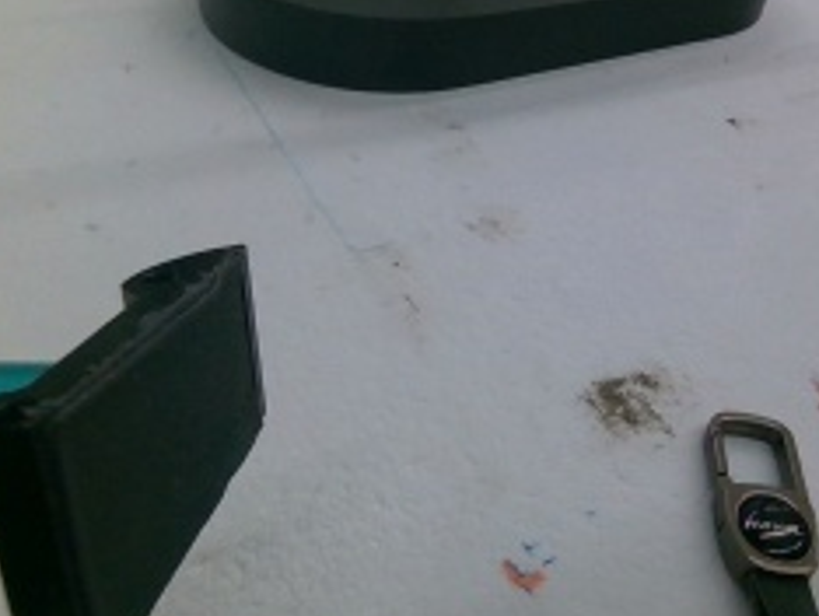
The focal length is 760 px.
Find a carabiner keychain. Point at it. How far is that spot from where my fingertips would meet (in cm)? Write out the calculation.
Where the fingertips would meet: pixel (590, 292), depth ≈ 11.4 cm
Carabiner keychain: pixel (764, 512), depth ≈ 16.6 cm
Forward = object depth − fingertip depth = 16.6 − 11.4 = 5.2 cm
Right of the fingertips ≈ 4.3 cm
Down from the fingertips ≈ 5.2 cm
Distance = √(forward² + right² + down²) = √(5.2² + 4.3² + 5.2²) = 8.5 cm
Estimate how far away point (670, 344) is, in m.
0.211
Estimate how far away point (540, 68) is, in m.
0.314
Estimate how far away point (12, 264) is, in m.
0.198
